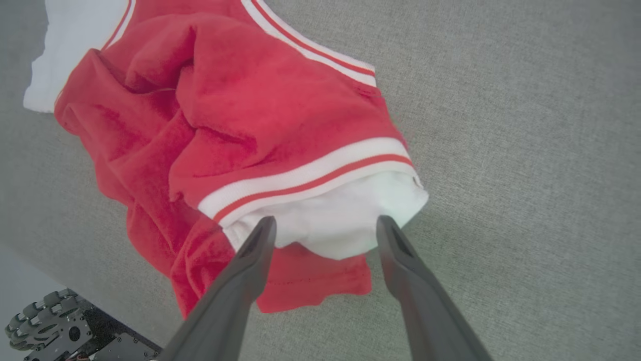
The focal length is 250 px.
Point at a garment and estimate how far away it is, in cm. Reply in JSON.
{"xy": [228, 118], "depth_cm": 12.7}
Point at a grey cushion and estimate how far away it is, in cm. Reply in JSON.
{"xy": [508, 75], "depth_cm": 17.9}
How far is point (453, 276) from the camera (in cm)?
16.3
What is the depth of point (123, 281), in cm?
19.8
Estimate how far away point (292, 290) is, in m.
0.146
